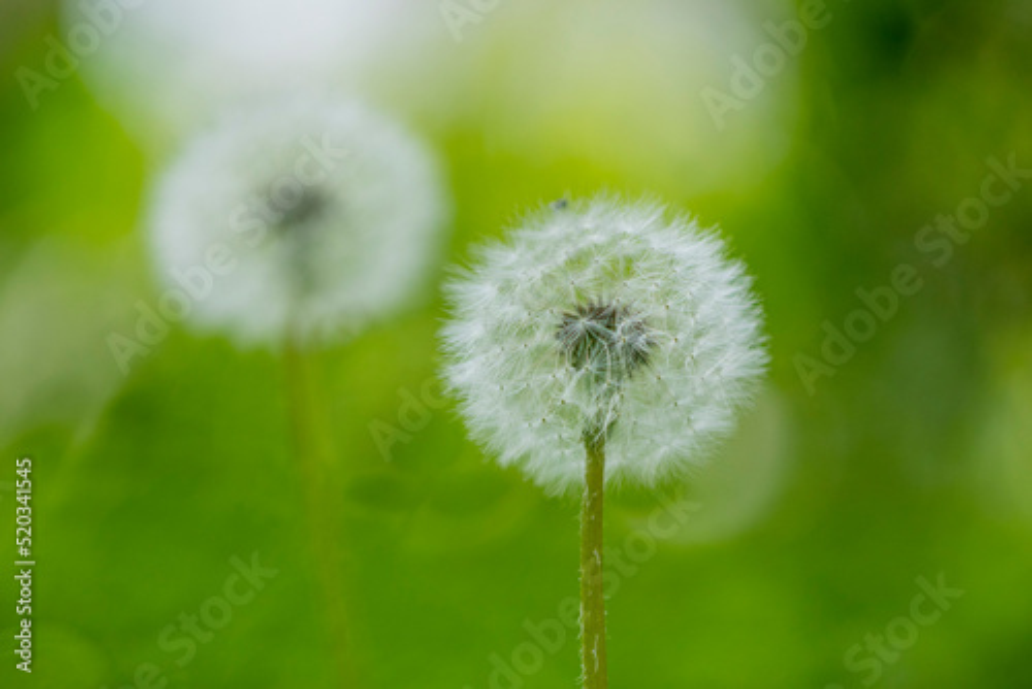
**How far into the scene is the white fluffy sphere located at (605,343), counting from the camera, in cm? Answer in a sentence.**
The picture puts the white fluffy sphere located at (605,343) at a depth of 22cm.

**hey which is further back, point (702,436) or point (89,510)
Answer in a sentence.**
Depth comparison of point (702,436) and point (89,510): the farther is point (89,510).

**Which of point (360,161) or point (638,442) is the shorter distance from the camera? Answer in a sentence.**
Of point (360,161) and point (638,442), the camera is closer to point (638,442).

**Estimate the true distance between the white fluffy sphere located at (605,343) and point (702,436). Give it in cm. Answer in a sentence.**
The straight-line distance between the white fluffy sphere located at (605,343) and point (702,436) is 2cm.

